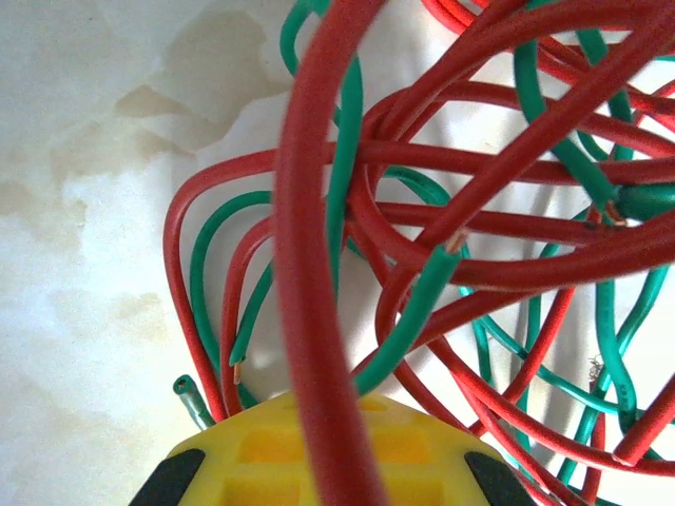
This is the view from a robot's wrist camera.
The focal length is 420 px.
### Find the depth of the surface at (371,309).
4.1 inches

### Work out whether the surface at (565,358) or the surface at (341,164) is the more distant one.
the surface at (565,358)

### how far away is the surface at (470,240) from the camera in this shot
4.4 inches

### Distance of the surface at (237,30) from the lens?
4.0 inches

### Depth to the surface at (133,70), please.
3.8 inches

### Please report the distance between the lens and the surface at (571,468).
4.4 inches

